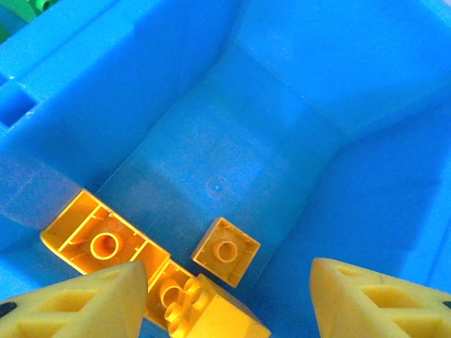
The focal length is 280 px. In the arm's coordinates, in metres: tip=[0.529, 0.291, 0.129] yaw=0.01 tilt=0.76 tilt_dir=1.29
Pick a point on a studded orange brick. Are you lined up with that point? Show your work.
Studded orange brick: at (205, 310)
Spot straight below the gripper: (194, 262)
Error right in the image ≈ 0.000 m
Error up in the image ≈ -0.020 m
Image right, in the arm's axes = (cos(yaw), sin(yaw)) = (cos(0.01), sin(0.01)) = (1.000, 0.010)
Image up, in the arm's axes = (-sin(yaw), cos(yaw)) = (-0.010, 1.000)
Move = error right * image right + error up * image up = 0.000 * (1.000, 0.010) + (-0.020) * (-0.010, 1.000) = (0.000, -0.020) m
New position = tip + move = (0.529, 0.291) + (0.000, -0.020) = (0.529, 0.271) m
Distance to move = sqrt(0.000^2 + (-0.020)^2) = 0.02000 m
Lined up (within 0.02 m)? 0.02000 >= 0.02, so no
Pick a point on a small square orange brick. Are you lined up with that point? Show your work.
Small square orange brick: at (225, 249)
Spot straight below the gripper: (194, 262)
Error right in the image ≈ 0.019 m
Error up in the image ≈ 0.008 m
Image right, in the arm's axes = (cos(yaw), sin(yaw)) = (cos(0.01), sin(0.01)) = (1.000, 0.010)
Image up, in the arm's axes = (-sin(yaw), cos(yaw)) = (-0.010, 1.000)
Move = error right * image right + error up * image up = 0.019 * (1.000, 0.010) + 0.008 * (-0.010, 1.000) = (0.019, 0.008) m
New position = tip + move = (0.529, 0.291) + (0.019, 0.008) = (0.548, 0.299) m
Distance to move = sqrt(0.019^2 + 0.008^2) = 0.021 m
Lined up (within 0.02 m)? 0.021 >= 0.02, so no
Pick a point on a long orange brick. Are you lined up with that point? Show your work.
Long orange brick: at (102, 243)
Spot straight below the gripper: (194, 262)
Error right in the image ≈ -0.051 m
Error up in the image ≈ 0.012 m
Image right, in the arm's axes = (cos(yaw), sin(yaw)) = (cos(0.01), sin(0.01)) = (1.000, 0.010)
Image up, in the arm's axes = (-sin(yaw), cos(yaw)) = (-0.010, 1.000)
Move = error right * image right + error up * image up = -0.051 * (1.000, 0.010) + 0.012 * (-0.010, 1.000) = (-0.051, 0.011) m
New position = tip + move = (0.529, 0.291) + (-0.051, 0.011) = (0.478, 0.302) m
Distance to move = sqrt((-0.051)^2 + 0.011^2) = 0.052 m
Lined up (within 0.02 m)? 0.052 >= 0.02, so no
